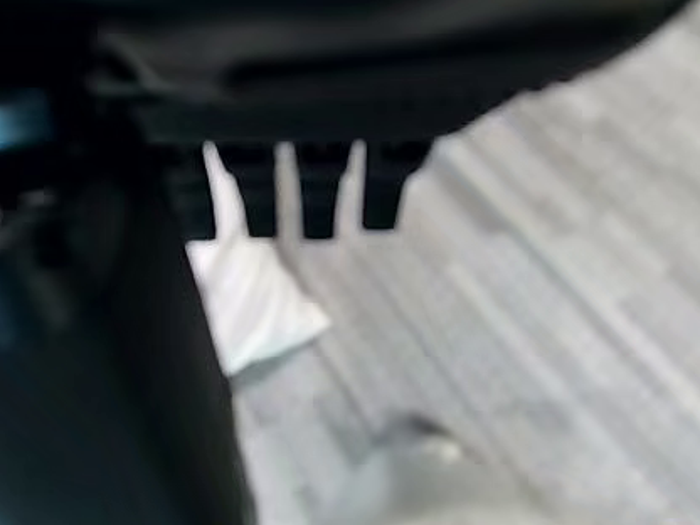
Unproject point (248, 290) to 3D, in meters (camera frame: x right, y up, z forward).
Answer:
(-0.120, -0.032, 0.586)

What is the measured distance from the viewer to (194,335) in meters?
0.089

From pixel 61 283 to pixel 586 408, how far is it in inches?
24.53

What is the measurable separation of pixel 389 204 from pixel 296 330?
519 millimetres

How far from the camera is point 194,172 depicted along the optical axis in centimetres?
11.2

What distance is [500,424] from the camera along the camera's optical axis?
598 mm

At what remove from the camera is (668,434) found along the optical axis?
1.861ft

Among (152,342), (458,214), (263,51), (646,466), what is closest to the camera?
(263,51)

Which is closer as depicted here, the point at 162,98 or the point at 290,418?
the point at 162,98

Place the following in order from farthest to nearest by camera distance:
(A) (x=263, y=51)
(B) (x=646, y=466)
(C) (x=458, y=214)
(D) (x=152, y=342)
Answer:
1. (C) (x=458, y=214)
2. (B) (x=646, y=466)
3. (D) (x=152, y=342)
4. (A) (x=263, y=51)

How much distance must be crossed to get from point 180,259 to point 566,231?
0.642 m

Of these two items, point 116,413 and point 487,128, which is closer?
point 116,413

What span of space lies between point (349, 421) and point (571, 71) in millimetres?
600

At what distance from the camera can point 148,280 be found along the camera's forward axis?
0.077m

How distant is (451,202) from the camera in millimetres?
696

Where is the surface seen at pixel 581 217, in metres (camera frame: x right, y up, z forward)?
(0.286, 0.057, 0.655)

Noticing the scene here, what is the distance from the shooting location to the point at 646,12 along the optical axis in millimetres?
64

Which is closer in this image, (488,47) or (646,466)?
(488,47)

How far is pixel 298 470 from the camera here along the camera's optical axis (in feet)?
2.029

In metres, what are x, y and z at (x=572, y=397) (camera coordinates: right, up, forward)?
(0.246, -0.150, 0.595)

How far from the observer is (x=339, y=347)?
26.03 inches

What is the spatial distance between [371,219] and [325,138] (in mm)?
67

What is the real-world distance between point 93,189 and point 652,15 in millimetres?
76
